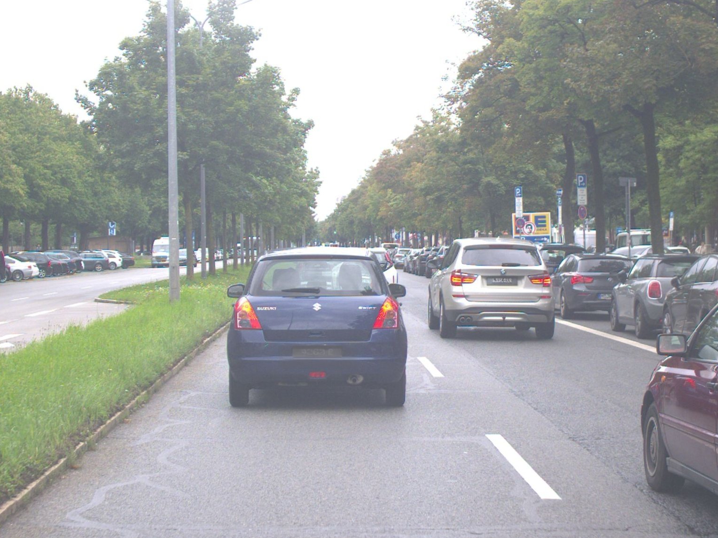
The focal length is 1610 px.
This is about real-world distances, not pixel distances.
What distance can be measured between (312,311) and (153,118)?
37846 millimetres

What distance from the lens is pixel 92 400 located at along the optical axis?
12456mm

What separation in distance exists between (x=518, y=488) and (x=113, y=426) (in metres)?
3.68

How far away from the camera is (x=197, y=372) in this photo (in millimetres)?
19087

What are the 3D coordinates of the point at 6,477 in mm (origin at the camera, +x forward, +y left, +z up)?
(8883, 1946, -1147)

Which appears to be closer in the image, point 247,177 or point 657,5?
point 657,5

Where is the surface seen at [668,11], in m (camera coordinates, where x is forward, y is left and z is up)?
(31.37, -6.03, 4.99)

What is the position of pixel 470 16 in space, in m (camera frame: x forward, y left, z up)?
(53.66, -3.72, 8.36)

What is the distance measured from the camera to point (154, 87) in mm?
49926

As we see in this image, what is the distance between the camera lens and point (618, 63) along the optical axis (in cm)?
3217

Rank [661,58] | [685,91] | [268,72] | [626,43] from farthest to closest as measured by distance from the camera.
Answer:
[268,72]
[685,91]
[661,58]
[626,43]

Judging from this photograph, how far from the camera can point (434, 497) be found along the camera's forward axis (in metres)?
9.68

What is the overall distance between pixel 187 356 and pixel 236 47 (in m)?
34.2

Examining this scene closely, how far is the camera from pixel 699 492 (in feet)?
30.1

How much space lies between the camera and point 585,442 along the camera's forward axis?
497 inches

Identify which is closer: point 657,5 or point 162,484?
point 162,484

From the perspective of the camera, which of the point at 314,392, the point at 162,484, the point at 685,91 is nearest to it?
the point at 162,484

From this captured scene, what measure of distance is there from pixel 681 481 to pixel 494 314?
1544cm

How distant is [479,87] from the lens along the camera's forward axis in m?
55.9

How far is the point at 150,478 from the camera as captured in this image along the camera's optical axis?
10530 mm

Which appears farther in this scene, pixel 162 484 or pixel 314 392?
pixel 314 392

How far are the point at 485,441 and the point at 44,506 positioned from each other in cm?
416

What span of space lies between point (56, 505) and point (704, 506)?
12.4ft
